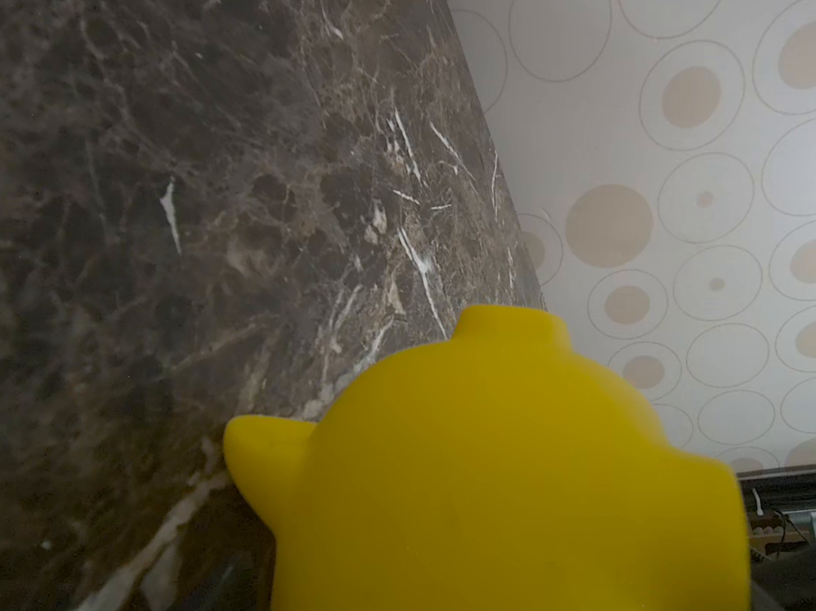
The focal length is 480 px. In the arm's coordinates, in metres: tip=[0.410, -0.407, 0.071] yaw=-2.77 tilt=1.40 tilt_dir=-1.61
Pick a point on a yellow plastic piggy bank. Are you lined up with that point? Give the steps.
Yellow plastic piggy bank: at (510, 567)
Spot straight below the gripper: (468, 575)
Error right in the image ≈ -0.011 m (measured parallel to the ground, though from here the point appears right of the landing spot)
Error up in the image ≈ -0.001 m
Image right, in the arm's axes = (cos(yaw), sin(yaw)) = (cos(-2.77), sin(-2.77)) = (-0.932, -0.363)
Image up, in the arm's axes = (-sin(yaw), cos(yaw)) = (0.363, -0.932)
Move = error right × image right + error up × image up = -0.011 × (-0.932, -0.363) + (-0.001) × (0.363, -0.932) = (0.010, 0.005) m
Target = tip + move = (0.410, -0.407) + (0.010, 0.005) = (0.420, -0.402) m
Length of the move = √(0.010² + 0.005²) = 0.011 m
Lined up (within 0.02 m)? 0.011 < 0.02, so yes
